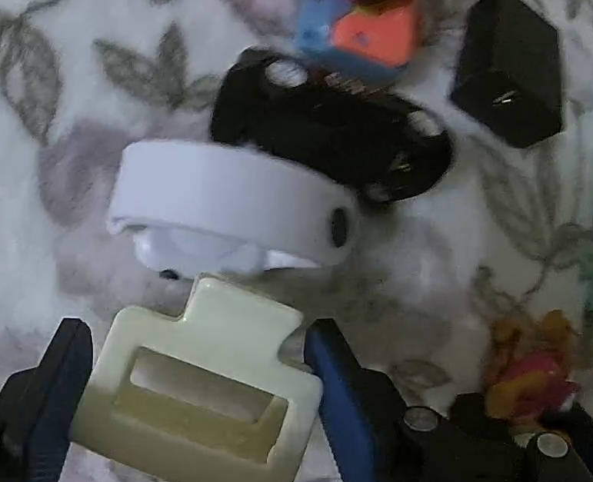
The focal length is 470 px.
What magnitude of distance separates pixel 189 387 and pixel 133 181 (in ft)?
0.17

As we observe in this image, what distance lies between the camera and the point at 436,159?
0.14 m

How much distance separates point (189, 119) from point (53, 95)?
45mm

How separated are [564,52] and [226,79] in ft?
0.62

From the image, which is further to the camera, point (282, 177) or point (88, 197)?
point (88, 197)

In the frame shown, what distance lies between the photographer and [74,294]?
0.13 metres

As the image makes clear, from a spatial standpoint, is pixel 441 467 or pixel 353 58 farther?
pixel 353 58

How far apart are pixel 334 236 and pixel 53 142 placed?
0.09 m

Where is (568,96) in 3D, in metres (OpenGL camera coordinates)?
(0.141, 0.067, -0.203)

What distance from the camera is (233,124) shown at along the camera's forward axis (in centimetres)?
13.4

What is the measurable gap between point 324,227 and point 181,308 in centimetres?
5.5

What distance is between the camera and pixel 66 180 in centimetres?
13.1

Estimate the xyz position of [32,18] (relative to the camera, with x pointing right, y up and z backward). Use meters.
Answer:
(-0.087, 0.076, -0.129)

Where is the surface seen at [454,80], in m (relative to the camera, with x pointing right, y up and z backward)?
(0.065, 0.062, -0.174)

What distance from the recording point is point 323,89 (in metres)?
0.12

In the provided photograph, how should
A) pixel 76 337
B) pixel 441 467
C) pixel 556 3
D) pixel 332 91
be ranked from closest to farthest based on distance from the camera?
pixel 441 467 < pixel 76 337 < pixel 332 91 < pixel 556 3

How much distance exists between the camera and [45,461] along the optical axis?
0.07 meters

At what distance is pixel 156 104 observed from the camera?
5.56 inches

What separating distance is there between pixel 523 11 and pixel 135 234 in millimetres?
172

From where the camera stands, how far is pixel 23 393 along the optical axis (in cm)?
7.5

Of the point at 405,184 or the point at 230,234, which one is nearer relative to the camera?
the point at 230,234

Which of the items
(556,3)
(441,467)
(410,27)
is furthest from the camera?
(556,3)

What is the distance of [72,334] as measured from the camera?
9.3 cm
